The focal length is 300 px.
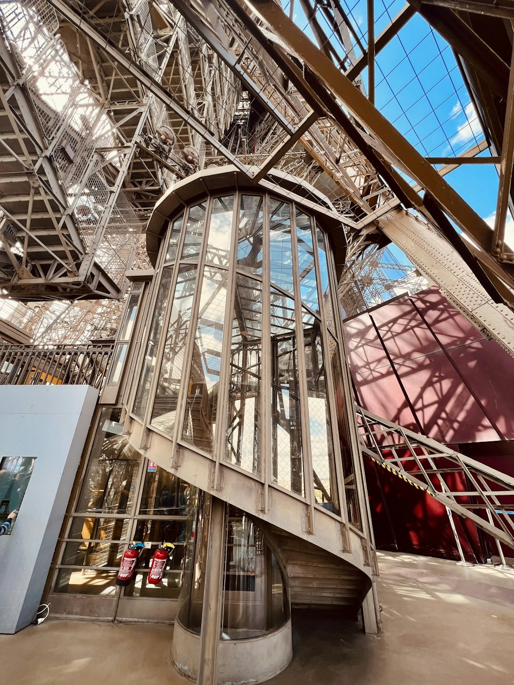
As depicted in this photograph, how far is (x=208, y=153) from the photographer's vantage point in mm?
17281

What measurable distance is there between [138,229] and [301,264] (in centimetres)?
1038

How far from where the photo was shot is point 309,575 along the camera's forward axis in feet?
14.8

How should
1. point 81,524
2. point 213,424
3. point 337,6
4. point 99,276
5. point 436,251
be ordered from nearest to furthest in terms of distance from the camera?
point 213,424 → point 337,6 → point 81,524 → point 436,251 → point 99,276

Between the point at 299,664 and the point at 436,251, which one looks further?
the point at 436,251

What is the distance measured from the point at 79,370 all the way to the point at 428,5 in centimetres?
848

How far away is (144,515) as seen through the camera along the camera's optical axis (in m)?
6.14

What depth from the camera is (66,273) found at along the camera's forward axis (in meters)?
9.17

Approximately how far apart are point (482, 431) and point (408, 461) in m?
2.78

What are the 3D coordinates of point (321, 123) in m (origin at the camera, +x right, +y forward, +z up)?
(2.32, 10.80, 7.87)

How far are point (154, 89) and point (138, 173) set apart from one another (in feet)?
25.7

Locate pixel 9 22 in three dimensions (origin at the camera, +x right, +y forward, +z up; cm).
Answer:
(-614, 746, 794)

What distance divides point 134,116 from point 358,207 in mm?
9595

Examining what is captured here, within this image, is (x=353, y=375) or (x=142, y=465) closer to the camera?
(x=142, y=465)

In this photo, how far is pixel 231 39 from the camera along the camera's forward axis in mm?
8750

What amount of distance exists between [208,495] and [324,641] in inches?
126

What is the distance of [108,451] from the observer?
6773 mm

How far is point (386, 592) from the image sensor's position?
6.93m

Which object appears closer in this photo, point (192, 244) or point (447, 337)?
point (192, 244)

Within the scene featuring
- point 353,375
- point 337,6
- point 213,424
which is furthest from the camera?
point 353,375

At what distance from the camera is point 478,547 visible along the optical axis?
9.20 metres

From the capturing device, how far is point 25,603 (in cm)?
509

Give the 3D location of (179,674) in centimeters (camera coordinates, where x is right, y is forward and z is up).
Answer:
(-99, 382, -423)
